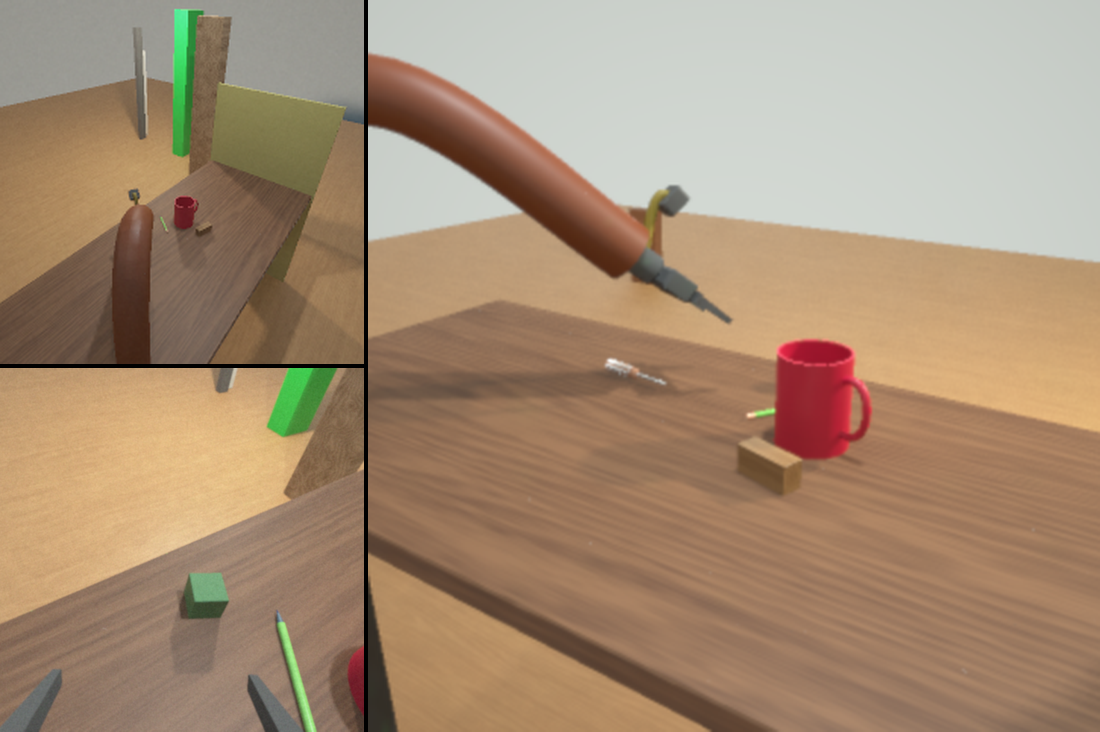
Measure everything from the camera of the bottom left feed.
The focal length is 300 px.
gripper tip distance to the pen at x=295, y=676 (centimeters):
15.8
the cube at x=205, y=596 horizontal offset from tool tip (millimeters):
right: 42
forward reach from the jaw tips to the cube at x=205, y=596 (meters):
0.120
